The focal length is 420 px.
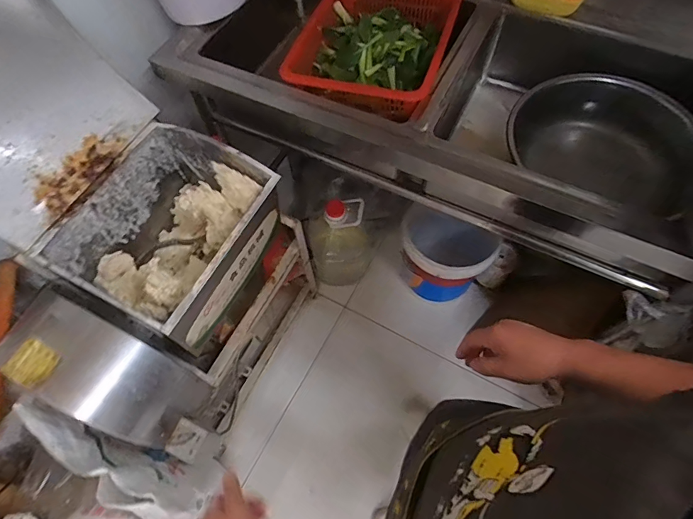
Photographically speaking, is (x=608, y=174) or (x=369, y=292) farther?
(x=369, y=292)

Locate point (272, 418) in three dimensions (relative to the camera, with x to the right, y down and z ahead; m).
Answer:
(-0.247, 0.530, 1.419)

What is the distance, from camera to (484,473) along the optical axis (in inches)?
14.62

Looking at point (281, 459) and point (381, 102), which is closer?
point (381, 102)

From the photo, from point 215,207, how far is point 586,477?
0.863 m

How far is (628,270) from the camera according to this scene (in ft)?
2.694

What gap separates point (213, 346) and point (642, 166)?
1214 mm

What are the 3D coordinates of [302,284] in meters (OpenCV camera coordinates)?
(-0.161, 0.090, 1.528)

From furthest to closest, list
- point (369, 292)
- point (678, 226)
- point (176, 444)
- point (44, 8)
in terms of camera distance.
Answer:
point (369, 292)
point (176, 444)
point (44, 8)
point (678, 226)

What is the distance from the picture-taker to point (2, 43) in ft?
2.376

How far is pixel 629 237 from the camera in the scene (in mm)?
652

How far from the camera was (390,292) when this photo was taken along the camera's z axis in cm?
156.1

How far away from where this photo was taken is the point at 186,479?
3.344ft

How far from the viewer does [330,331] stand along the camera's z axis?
4.953ft

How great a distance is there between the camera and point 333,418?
144.2 centimetres

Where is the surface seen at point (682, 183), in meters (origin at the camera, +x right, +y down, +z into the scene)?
(0.765, -0.174, 0.962)

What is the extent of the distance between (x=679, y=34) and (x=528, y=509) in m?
1.043

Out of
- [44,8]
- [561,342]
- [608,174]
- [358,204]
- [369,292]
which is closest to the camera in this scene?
[561,342]

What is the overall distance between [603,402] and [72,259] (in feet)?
3.187

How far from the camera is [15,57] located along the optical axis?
0.744 meters

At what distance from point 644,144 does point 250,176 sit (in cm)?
87.6

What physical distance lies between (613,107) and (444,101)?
1.367 ft

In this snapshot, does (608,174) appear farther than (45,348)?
Yes
